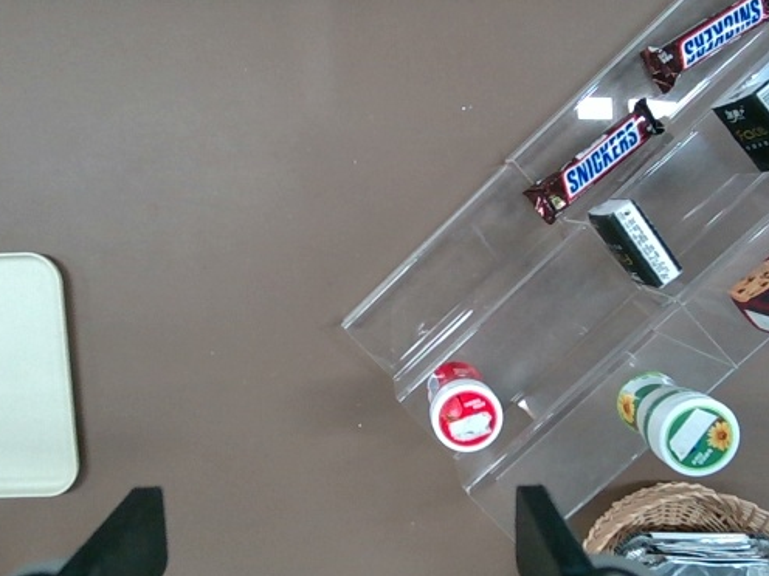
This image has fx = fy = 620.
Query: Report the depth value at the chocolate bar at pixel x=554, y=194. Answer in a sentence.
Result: The distance between the camera and the chocolate bar at pixel x=554, y=194 comes out to 0.53 m.
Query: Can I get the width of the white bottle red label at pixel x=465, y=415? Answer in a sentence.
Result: Measured across, the white bottle red label at pixel x=465, y=415 comes to 0.05 m.
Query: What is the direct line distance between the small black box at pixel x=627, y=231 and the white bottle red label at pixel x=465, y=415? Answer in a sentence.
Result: The actual distance between the small black box at pixel x=627, y=231 and the white bottle red label at pixel x=465, y=415 is close to 0.18 m.
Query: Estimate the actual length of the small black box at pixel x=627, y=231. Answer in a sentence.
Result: The physical length of the small black box at pixel x=627, y=231 comes to roughly 0.08 m.
